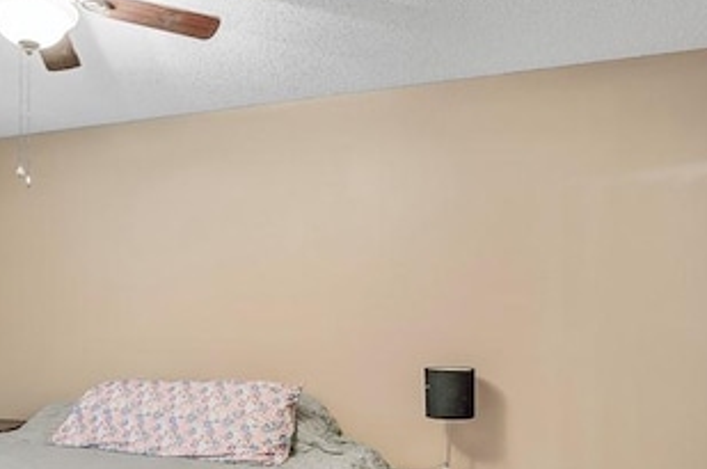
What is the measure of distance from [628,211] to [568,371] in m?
0.74

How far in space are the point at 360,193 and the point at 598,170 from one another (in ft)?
3.46

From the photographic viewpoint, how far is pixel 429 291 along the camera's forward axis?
11.3 ft

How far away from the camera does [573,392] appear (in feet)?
10.7

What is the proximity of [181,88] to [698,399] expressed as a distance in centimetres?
266

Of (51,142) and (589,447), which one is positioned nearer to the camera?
(589,447)

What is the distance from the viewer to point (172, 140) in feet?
12.6

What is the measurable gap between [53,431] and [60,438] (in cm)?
15

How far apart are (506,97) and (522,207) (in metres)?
0.52

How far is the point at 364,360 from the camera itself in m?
3.48

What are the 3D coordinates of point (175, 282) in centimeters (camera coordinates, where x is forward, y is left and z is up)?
(376, 102, -27)

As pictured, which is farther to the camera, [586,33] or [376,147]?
[376,147]

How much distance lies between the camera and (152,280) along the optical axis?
380cm

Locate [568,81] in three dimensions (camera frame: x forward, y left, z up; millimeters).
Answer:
(3386, -922, 680)

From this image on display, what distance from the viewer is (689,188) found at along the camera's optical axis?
324cm

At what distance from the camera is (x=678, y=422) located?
316 cm

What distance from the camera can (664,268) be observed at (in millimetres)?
3226

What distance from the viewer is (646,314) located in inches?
127

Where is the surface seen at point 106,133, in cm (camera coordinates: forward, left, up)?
(393, 149, 61)

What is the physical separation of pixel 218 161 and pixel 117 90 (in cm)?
70
